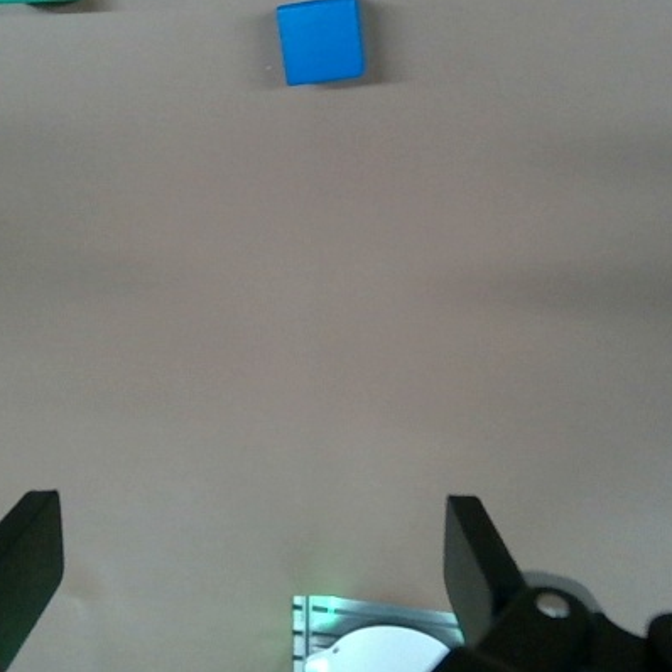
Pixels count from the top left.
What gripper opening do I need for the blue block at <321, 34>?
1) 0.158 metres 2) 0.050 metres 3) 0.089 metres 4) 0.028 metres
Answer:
2
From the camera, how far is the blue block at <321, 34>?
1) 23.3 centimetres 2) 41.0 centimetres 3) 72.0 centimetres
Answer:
2
